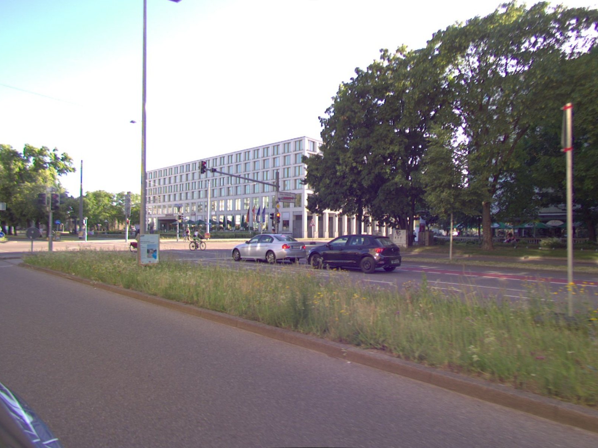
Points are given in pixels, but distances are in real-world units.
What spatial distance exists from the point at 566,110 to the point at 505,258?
19.7 metres

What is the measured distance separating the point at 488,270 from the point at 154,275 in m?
13.2

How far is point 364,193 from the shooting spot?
3478cm

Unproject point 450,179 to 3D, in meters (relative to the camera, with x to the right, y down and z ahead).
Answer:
(8.23, -2.35, 19.74)

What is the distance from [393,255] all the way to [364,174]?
1290 cm

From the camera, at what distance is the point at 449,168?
20.1 m

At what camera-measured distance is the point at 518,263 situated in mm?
18851

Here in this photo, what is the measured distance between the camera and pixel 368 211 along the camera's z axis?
3236cm

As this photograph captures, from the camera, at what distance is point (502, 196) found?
27975mm

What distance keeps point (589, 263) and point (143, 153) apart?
21.2 m

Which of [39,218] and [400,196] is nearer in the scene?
[400,196]

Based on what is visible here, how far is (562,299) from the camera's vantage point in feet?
25.5

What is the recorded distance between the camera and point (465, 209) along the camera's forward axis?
19.8 metres

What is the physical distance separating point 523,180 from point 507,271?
56.6ft

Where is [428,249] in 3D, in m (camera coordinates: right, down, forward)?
(9.50, 1.84, 26.86)

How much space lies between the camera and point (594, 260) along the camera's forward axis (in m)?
19.3

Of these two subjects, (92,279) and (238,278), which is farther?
(92,279)

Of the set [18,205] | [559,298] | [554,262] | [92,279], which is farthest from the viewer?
[18,205]

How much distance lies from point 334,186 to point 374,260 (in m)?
15.5

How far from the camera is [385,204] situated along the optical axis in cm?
2575

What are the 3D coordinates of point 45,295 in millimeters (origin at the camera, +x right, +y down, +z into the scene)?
(-5601, 1542, 8558)

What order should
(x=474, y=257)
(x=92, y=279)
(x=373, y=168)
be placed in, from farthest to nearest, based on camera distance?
(x=373, y=168) > (x=474, y=257) > (x=92, y=279)
